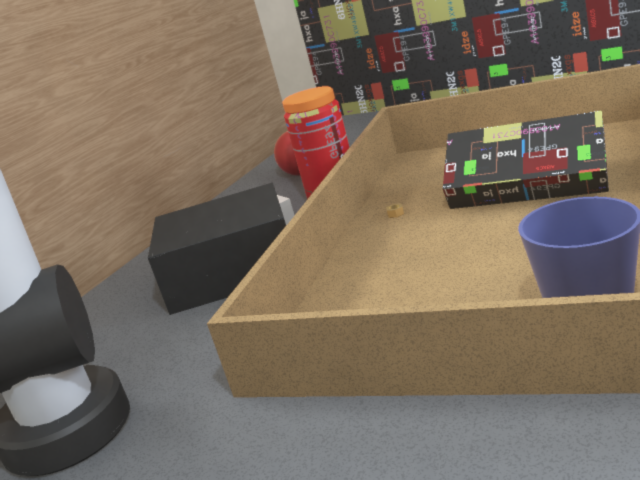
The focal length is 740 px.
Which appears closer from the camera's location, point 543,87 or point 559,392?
point 559,392

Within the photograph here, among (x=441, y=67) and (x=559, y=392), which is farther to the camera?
(x=441, y=67)

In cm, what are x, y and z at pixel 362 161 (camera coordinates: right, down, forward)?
(5.6, -10.4, 97.9)

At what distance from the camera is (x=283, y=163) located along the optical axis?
1133 mm

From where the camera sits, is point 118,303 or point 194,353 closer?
point 194,353

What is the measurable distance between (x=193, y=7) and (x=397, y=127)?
0.44 m

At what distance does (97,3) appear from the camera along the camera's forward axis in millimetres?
1082

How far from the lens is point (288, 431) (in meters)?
0.57

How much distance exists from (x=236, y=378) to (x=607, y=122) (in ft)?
2.18

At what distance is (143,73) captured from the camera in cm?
116.1

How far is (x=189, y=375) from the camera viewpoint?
2.267 ft

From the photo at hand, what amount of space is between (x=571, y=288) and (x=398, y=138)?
0.59 metres

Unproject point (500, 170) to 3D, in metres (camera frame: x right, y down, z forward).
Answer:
(0.205, -0.079, 0.842)

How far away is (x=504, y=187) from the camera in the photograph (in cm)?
83.7

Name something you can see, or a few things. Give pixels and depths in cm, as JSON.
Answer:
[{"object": "box", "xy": [212, 246], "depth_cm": 79.9}]

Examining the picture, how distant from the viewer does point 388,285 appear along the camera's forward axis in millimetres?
746

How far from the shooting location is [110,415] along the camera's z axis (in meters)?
0.62

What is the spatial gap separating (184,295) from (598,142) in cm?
48.5
